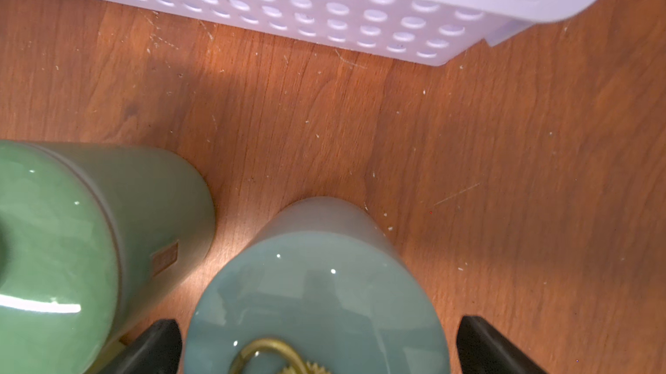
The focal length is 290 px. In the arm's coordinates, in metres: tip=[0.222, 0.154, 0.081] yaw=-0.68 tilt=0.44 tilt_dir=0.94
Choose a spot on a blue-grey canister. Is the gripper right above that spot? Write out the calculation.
Blue-grey canister: at (314, 298)
Where the gripper would land: (324, 337)
Offset right in the picture ≈ -0.002 m
Offset up in the picture ≈ 0.019 m
Picture right, in the arm's axes = (cos(yaw), sin(yaw)) = (cos(-0.68), sin(-0.68)) = (0.778, -0.629)
Picture up, in the arm's axes = (-sin(yaw), cos(yaw)) = (0.629, 0.778)
Move = offset right × picture right + offset up × picture up = -0.002 × (0.778, -0.629) + 0.019 × (0.629, 0.778) = (0.010, 0.016) m
Target = tip + move = (0.222, 0.154) + (0.010, 0.016) = (0.232, 0.170) m
Length of the move = √(0.010² + 0.016²) = 0.019 m
Lined up (within 0.02 m)? 0.019 < 0.02, so yes
